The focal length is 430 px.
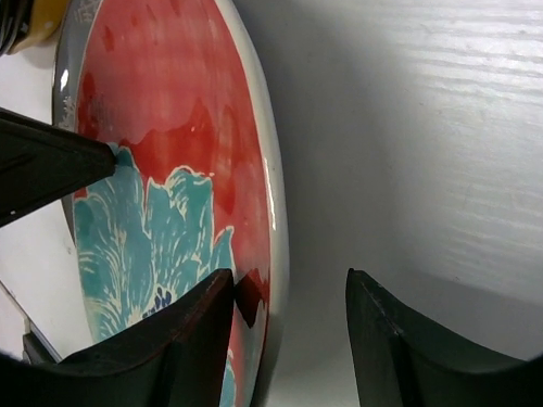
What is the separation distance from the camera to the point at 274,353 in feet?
0.39

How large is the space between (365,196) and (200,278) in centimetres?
7.5

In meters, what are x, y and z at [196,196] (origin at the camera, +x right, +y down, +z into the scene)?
(-0.030, -0.003, 0.175)

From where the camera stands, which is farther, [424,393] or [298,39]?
[298,39]

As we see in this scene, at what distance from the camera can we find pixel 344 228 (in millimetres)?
162

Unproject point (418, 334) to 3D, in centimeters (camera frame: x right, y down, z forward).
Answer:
(3.0, 2.7, 8.4)

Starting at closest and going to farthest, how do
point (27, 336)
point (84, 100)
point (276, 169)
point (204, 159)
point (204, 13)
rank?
1. point (276, 169)
2. point (204, 13)
3. point (204, 159)
4. point (84, 100)
5. point (27, 336)

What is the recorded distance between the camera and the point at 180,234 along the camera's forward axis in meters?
0.19

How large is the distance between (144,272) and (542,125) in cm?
18.9

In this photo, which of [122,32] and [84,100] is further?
[84,100]

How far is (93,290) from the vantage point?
0.866ft

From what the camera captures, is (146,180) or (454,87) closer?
(454,87)

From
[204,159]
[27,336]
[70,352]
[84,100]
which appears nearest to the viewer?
[204,159]

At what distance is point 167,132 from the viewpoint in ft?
0.62

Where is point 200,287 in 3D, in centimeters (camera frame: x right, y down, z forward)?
(-2.1, 2.4, 12.4)

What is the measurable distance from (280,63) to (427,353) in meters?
0.13

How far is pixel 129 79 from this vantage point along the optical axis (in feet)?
0.68

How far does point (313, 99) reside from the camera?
0.17m

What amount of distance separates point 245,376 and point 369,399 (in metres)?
0.05

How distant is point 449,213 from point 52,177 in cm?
18.1

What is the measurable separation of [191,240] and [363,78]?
0.09 metres

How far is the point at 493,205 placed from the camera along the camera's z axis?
123 mm

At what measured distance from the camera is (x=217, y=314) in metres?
0.12
